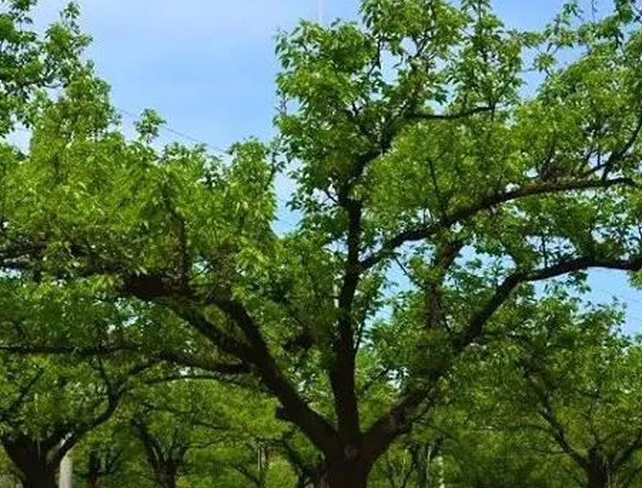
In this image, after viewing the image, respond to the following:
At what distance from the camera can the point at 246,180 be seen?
6.83 meters

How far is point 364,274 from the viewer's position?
8.99 meters

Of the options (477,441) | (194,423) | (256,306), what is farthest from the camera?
(477,441)

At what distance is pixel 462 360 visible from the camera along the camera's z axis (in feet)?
29.9

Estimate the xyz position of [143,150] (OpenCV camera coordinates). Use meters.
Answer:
(-1.26, -0.66, 7.00)

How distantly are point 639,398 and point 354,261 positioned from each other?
964 inches

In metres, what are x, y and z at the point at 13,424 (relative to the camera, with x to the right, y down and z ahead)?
(-3.96, 2.32, 12.50)

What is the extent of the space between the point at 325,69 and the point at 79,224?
80.7 inches

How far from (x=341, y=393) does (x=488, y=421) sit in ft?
35.0

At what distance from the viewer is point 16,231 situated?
23.9 ft

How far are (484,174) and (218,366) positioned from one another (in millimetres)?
2855

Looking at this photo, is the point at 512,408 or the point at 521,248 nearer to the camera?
the point at 521,248

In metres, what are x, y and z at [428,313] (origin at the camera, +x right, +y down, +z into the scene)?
(1.01, 0.65, 9.18)

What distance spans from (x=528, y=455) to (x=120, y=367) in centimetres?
3205

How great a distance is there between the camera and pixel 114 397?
12723 millimetres

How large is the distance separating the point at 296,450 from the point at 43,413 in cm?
2010

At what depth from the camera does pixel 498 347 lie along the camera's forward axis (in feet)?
31.1

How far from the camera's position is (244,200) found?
6.52 metres

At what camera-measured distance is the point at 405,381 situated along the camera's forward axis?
911cm

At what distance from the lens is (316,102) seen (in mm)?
7274

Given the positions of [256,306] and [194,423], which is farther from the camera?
[194,423]

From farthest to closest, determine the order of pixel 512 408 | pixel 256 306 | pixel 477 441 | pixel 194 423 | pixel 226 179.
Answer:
pixel 477 441 → pixel 194 423 → pixel 512 408 → pixel 256 306 → pixel 226 179

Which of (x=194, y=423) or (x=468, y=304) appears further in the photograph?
(x=194, y=423)
